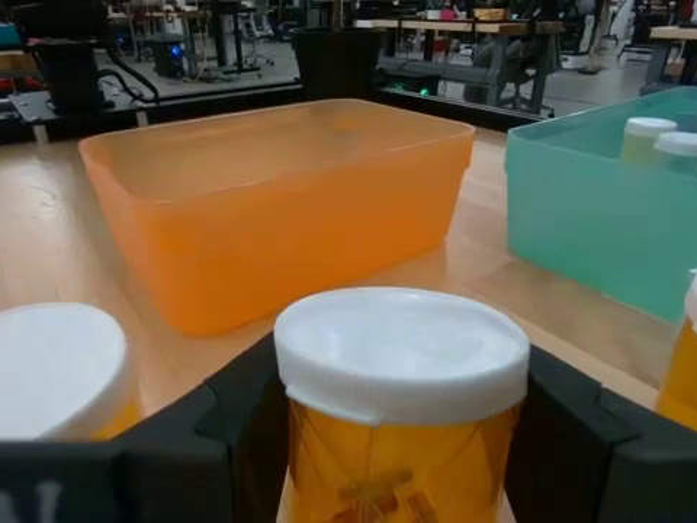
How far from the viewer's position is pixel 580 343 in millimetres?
205

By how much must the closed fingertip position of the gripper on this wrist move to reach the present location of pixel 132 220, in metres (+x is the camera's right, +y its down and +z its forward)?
(-0.092, -0.034, 0.068)

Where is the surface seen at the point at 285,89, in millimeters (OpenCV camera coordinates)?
(-90, -246, 667)

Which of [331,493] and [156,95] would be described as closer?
[331,493]

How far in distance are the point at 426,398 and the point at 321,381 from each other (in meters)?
0.015

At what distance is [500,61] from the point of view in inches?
124.20

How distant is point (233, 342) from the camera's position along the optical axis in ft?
0.667

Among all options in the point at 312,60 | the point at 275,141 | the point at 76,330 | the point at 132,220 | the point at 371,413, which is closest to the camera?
the point at 371,413

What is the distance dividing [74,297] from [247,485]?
214 mm

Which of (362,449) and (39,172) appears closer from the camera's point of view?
(362,449)

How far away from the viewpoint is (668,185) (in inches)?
7.77

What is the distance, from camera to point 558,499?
0.071 meters

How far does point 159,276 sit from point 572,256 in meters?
0.204

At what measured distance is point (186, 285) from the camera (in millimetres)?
187

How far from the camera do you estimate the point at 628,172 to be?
207mm

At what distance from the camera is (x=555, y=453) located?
7.1cm

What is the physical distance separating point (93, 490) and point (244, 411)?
3.0 centimetres

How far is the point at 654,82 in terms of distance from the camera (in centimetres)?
300.1

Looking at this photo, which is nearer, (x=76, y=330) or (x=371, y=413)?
(x=371, y=413)

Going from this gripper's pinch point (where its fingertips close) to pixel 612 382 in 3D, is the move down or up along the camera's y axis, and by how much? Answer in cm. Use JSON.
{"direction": "down", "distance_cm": 2.9}

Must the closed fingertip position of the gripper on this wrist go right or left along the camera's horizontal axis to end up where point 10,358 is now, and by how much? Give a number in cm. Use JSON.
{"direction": "left", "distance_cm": 7.7}

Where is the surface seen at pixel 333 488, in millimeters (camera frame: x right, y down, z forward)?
(-2, 34, 69)

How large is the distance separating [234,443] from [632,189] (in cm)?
21.4

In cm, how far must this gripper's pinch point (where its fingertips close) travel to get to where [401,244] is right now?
15.5

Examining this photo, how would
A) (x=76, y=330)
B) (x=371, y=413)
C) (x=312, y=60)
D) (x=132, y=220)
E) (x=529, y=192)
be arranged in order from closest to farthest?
(x=371, y=413)
(x=76, y=330)
(x=132, y=220)
(x=529, y=192)
(x=312, y=60)

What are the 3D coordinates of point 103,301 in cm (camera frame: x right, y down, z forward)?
(-12.2, 2.0, 23.2)

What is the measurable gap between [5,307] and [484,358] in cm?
24.8
